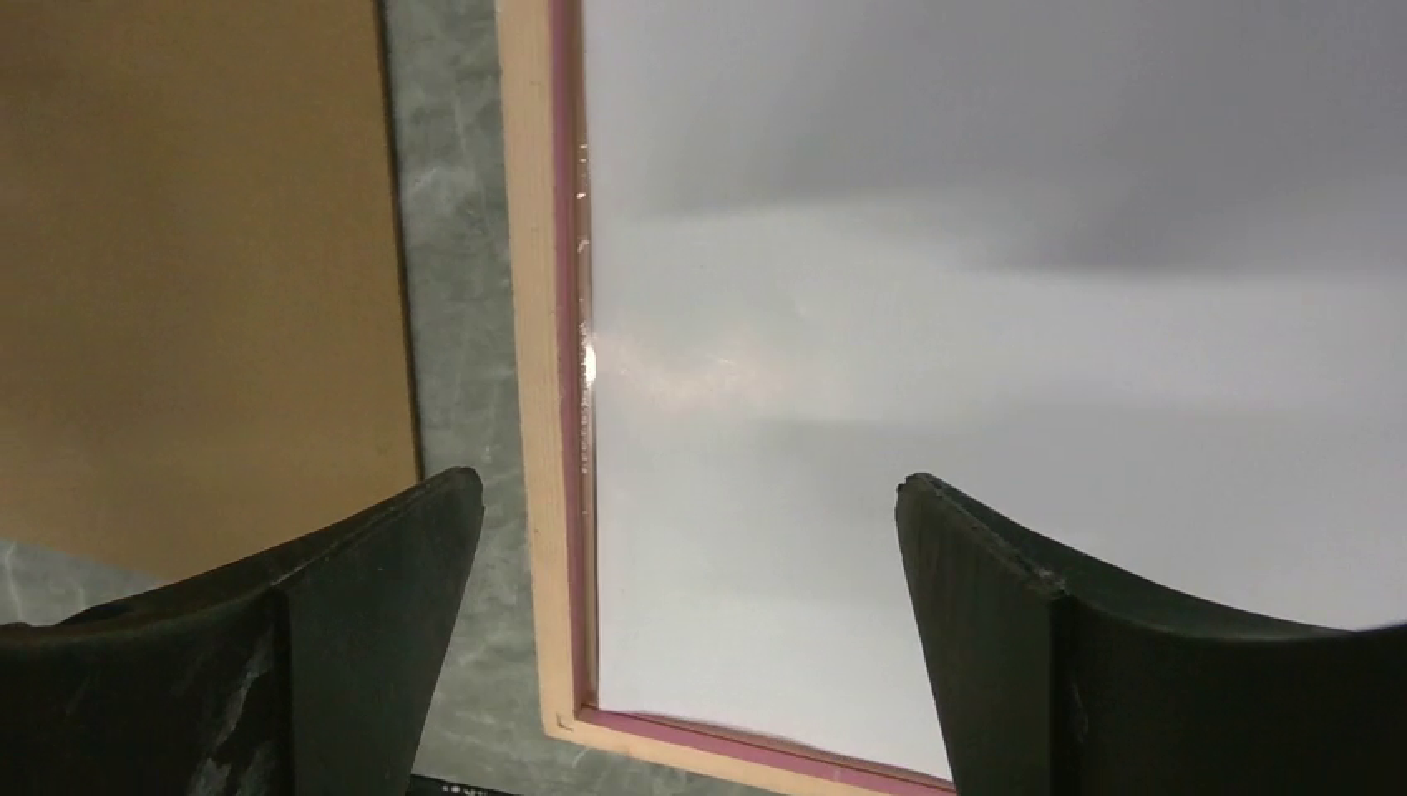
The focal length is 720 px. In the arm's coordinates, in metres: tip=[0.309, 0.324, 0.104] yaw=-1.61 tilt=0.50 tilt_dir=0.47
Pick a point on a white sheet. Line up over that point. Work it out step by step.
White sheet: pixel (999, 231)
Where the gripper would land: (774, 336)
Offset right in the picture ≈ 0.063 m
Offset up in the picture ≈ 0.036 m
Picture right, in the arm's axes = (cos(yaw), sin(yaw)) = (cos(-1.61), sin(-1.61)) = (-0.039, -0.999)
Picture up, in the arm's axes = (-sin(yaw), cos(yaw)) = (0.999, -0.039)
Move = offset right × picture right + offset up × picture up = 0.063 × (-0.039, -0.999) + 0.036 × (0.999, -0.039) = (0.034, -0.064) m
Target = tip + move = (0.309, 0.324) + (0.034, -0.064) = (0.343, 0.260) m
Length of the move = √(0.034² + (-0.064)²) = 0.072 m
Lined up before moving (within 0.02 m)? 0.072 ≥ 0.02, so no
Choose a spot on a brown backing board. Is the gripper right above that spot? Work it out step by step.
Brown backing board: pixel (208, 413)
Where the gripper would land: (774, 336)
Offset right in the picture ≈ -0.236 m
Offset up in the picture ≈ -0.052 m
Picture right, in the arm's axes = (cos(yaw), sin(yaw)) = (cos(-1.61), sin(-1.61)) = (-0.039, -0.999)
Picture up, in the arm's axes = (-sin(yaw), cos(yaw)) = (0.999, -0.039)
Move = offset right × picture right + offset up × picture up = -0.236 × (-0.039, -0.999) + (-0.052) × (0.999, -0.039) = (-0.043, 0.238) m
Target = tip + move = (0.309, 0.324) + (-0.043, 0.238) = (0.266, 0.562) m
Length of the move = √((-0.043)² + 0.238²) = 0.242 m
Lined up (within 0.02 m)? 0.242 ≥ 0.02, so no
